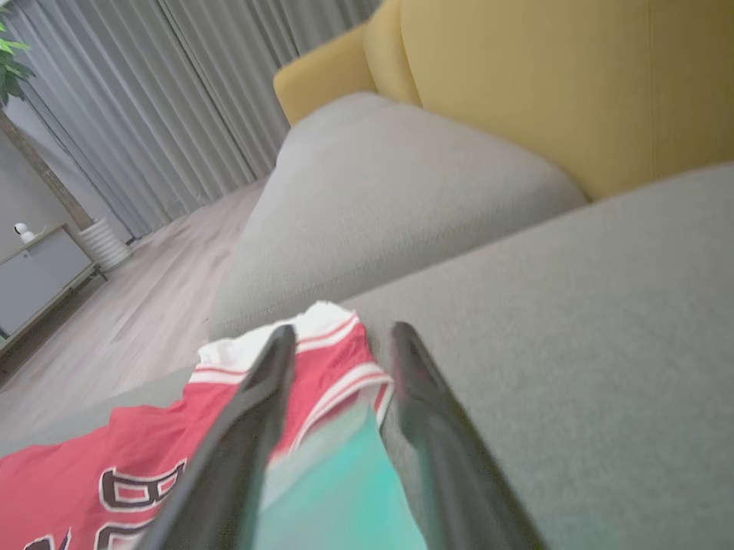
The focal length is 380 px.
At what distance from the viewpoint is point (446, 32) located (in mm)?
853

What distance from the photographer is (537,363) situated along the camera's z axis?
202 millimetres

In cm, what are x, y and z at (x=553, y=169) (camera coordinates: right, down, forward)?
(23.8, -13.4, 51.1)

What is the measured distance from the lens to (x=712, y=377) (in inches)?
6.46

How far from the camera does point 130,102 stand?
10.233 feet

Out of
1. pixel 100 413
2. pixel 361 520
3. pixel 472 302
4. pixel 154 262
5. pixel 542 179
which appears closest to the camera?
pixel 361 520

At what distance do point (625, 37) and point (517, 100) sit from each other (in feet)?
0.799

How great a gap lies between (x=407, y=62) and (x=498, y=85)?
0.866 m

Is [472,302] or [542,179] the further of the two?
[542,179]

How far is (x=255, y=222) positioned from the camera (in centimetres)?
79.2

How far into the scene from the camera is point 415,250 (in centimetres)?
47.9

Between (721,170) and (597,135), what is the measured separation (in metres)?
0.155

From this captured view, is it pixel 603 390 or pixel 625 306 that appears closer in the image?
pixel 603 390

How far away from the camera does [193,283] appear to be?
70.08 inches

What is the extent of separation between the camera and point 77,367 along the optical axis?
1.509 metres

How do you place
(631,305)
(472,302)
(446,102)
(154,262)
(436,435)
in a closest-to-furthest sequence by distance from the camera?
(436,435), (631,305), (472,302), (446,102), (154,262)

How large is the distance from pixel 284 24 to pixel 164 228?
2078mm

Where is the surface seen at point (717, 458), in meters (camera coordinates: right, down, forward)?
(0.129, 0.067, 0.137)

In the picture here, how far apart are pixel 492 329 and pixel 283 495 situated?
6.05 inches

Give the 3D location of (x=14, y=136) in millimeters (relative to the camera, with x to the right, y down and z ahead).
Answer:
(-2489, -994, 2498)

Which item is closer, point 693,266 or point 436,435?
point 436,435

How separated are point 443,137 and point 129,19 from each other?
3.358 m

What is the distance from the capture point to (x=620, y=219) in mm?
303
